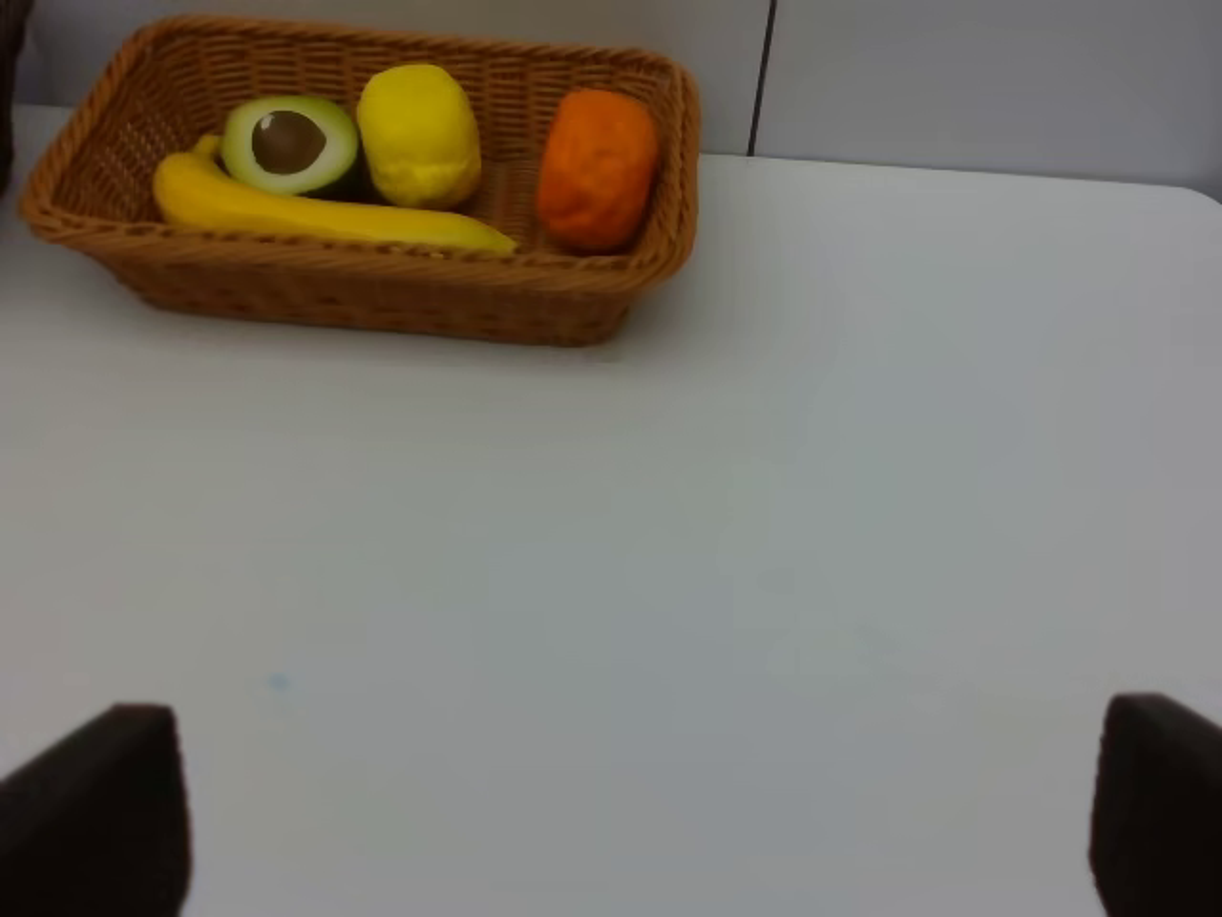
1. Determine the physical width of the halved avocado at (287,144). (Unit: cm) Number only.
6.8
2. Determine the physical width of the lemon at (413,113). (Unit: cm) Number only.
5.5
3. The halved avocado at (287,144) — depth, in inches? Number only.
22.0
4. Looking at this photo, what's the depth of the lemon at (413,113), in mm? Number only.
551
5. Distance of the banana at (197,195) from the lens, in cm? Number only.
54.2
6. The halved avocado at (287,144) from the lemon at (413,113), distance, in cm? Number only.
6.3
